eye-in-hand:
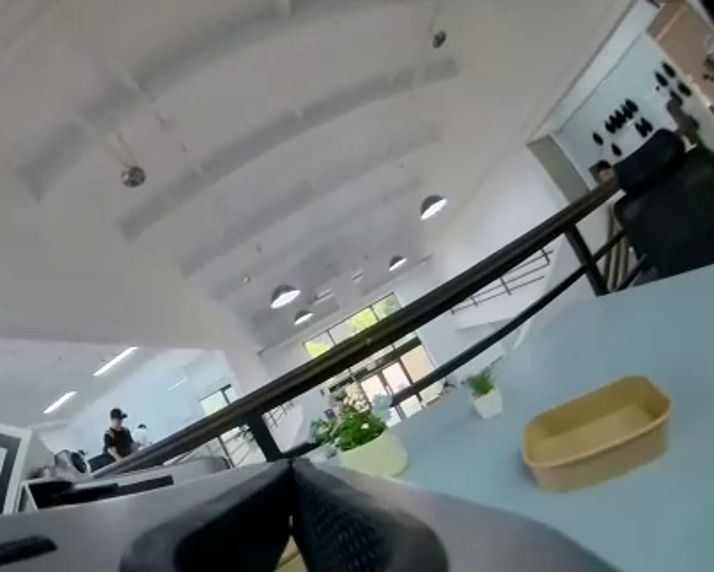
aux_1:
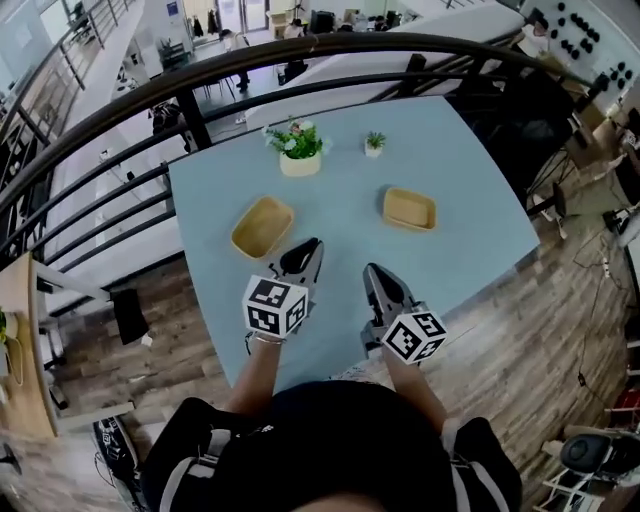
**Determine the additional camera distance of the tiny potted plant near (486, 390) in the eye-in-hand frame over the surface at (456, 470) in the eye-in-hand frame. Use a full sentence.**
Along the optical axis, the tiny potted plant near (486, 390) in the eye-in-hand frame is offset behind the surface at (456, 470) in the eye-in-hand frame by 0.12 meters.

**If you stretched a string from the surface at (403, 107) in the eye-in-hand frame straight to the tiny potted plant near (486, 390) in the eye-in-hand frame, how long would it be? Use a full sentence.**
Measured in 3D, the distance from the surface at (403, 107) in the eye-in-hand frame to the tiny potted plant near (486, 390) in the eye-in-hand frame is 4.79 meters.

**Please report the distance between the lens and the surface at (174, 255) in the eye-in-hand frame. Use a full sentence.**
The estimated depth of the surface at (174, 255) in the eye-in-hand frame from the camera is 3.70 meters.

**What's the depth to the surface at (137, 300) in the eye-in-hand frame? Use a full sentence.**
Seen from the camera, the surface at (137, 300) in the eye-in-hand frame lies at a depth of 2.62 meters.

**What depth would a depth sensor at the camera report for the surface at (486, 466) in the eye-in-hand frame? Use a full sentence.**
Relative to the camera, the surface at (486, 466) in the eye-in-hand frame sits at a depth of 0.32 meters.

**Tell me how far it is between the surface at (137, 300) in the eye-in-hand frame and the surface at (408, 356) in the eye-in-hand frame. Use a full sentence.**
The direct distance between the surface at (137, 300) in the eye-in-hand frame and the surface at (408, 356) in the eye-in-hand frame works out to 6.85 meters.

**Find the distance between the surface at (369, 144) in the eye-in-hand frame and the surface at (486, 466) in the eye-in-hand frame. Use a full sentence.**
The real-world distance between the surface at (369, 144) in the eye-in-hand frame and the surface at (486, 466) in the eye-in-hand frame is approximately 4.89 meters.

